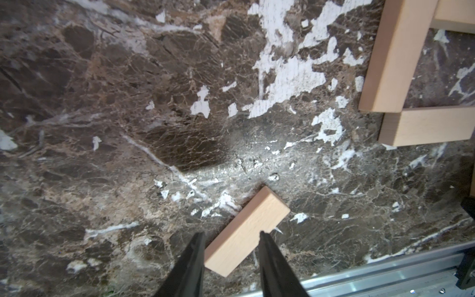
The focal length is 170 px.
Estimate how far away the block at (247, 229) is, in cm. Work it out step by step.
Physical size ≈ 9.0 cm
Endpoints: (210, 269), (278, 197)
Size in pixels = √((278 − 210)² + (269 − 197)²) = 99 px
Depth = focal length × physical size ÷ size in pixels = 170 × 9.0 ÷ 99 = 15.5 cm
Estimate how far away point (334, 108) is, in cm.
14.2
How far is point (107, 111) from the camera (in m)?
0.116
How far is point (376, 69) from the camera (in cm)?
12.9
